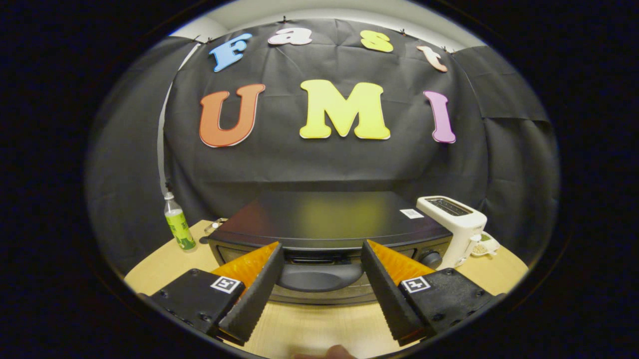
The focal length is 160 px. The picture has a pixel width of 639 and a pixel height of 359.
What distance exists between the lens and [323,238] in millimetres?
178

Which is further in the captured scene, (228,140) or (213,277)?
(228,140)

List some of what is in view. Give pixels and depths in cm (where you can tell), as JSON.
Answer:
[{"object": "small white sticker", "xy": [412, 214], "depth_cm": 22.9}, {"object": "curved dark handle", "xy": [319, 277]}, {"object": "pale wooden table", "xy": [309, 328]}, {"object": "green label", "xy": [178, 225]}]

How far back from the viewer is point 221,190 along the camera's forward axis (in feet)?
1.753

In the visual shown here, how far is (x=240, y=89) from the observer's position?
49.9 cm

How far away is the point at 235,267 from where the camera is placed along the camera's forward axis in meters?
0.087

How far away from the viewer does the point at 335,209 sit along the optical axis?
0.267m

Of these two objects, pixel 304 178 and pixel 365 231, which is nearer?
pixel 365 231

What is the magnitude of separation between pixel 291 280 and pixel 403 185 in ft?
1.915

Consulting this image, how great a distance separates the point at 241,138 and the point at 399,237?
594 mm

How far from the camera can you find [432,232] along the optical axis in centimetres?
16.8

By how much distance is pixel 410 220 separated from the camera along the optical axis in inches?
8.25

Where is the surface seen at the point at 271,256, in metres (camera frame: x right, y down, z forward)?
(-0.043, 0.070, 0.113)

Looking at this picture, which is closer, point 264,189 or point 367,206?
point 367,206

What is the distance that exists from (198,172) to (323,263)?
0.651 m

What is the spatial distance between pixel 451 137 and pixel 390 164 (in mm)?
391

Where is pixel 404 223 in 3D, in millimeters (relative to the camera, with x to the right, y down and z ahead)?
(114, 68, 201)

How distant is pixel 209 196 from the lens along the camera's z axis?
1.754 ft
